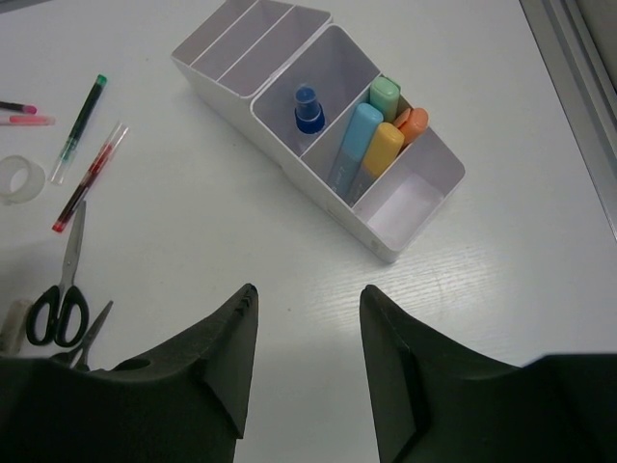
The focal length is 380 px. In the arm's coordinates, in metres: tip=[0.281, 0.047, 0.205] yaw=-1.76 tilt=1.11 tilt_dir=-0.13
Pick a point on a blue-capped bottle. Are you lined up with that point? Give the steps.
Blue-capped bottle: at (308, 109)
Spot straight below the gripper: (342, 318)
Offset right in the image ≈ -0.012 m
Offset up in the image ≈ 0.143 m
Image right, in the arm's axes = (cos(yaw), sin(yaw)) = (cos(-1.76), sin(-1.76)) = (-0.188, -0.982)
Image up, in the arm's axes = (-sin(yaw), cos(yaw)) = (0.982, -0.188)
Move = offset right · image right + offset up · image up = -0.012 · (-0.188, -0.982) + 0.143 · (0.982, -0.188) = (0.143, -0.015) m
Goal = tip + move = (0.281, 0.047) + (0.143, -0.015) = (0.424, 0.032) m
Distance to move = √(0.143² + (-0.015)²) = 0.144 m
Lined up (within 0.02 m)? 0.144 ≥ 0.02, so no
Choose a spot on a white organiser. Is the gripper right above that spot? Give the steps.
White organiser: at (323, 188)
Spot straight below the gripper: (342, 318)
Offset right in the image ≈ -0.006 m
Offset up in the image ≈ 0.094 m
Image right, in the arm's axes = (cos(yaw), sin(yaw)) = (cos(-1.76), sin(-1.76)) = (-0.188, -0.982)
Image up, in the arm's axes = (-sin(yaw), cos(yaw)) = (0.982, -0.188)
Move = offset right · image right + offset up · image up = -0.006 · (-0.188, -0.982) + 0.094 · (0.982, -0.188) = (0.093, -0.012) m
Goal = tip + move = (0.281, 0.047) + (0.093, -0.012) = (0.374, 0.035) m
Distance to move = √(0.093² + (-0.012)²) = 0.094 m
Lined up (within 0.02 m)? 0.094 ≥ 0.02, so no
